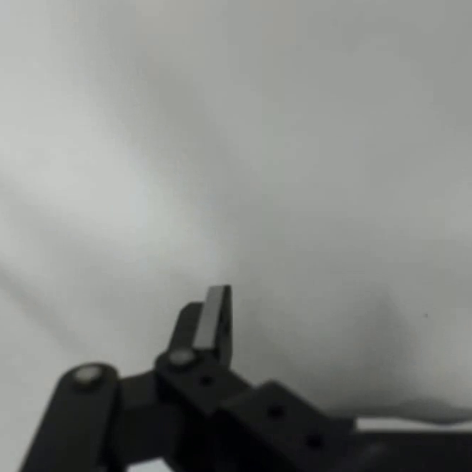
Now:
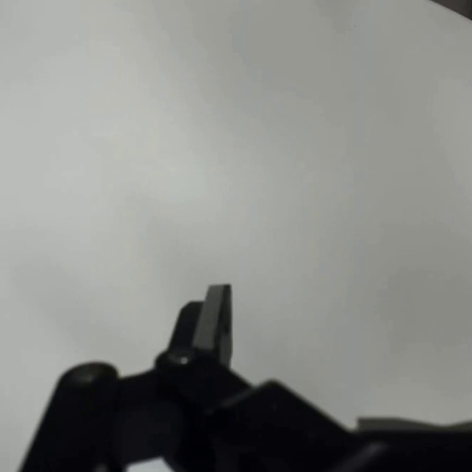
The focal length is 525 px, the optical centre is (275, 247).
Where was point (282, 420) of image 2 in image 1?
on the gripper
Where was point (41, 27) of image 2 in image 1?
out of view
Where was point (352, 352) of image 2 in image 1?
out of view
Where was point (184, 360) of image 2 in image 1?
on the gripper
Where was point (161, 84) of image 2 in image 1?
out of view
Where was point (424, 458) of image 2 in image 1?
on the gripper
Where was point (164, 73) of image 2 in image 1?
out of view
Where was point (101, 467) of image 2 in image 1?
on the gripper
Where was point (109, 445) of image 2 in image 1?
on the gripper
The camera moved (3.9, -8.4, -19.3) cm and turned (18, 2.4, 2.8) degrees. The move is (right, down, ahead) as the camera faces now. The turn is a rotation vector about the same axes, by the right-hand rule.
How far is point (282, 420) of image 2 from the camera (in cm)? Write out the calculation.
Same point in image 1: it moves with the camera, so can't triangulate
Estimated depth ≈ 9.0 cm
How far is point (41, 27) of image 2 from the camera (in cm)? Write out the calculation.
Same point in image 1: out of view, so can't triangulate
Estimated depth ≈ 33.9 cm
